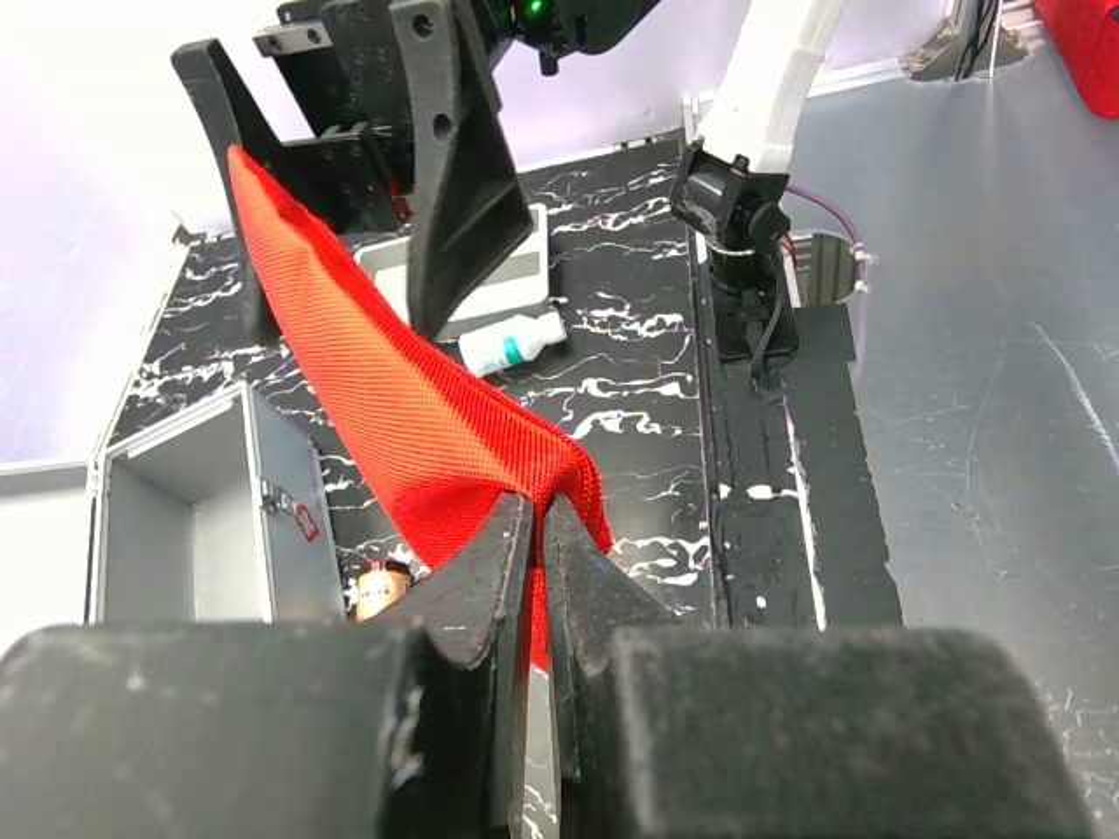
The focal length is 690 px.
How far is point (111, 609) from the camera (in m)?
0.554
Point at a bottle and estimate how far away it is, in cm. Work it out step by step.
Position in the image: (514, 341)
Opposite edges: (464, 358), (562, 325)
Apparent size = √((562 - 464)² + (358 - 325)²) = 103 px
Actual size ≈ 10.0 cm
Distance = focal length · actual size / apparent size = 690 · 10.0 / 103 = 67.0 cm
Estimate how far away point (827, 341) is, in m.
0.602
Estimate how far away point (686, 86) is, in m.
0.802
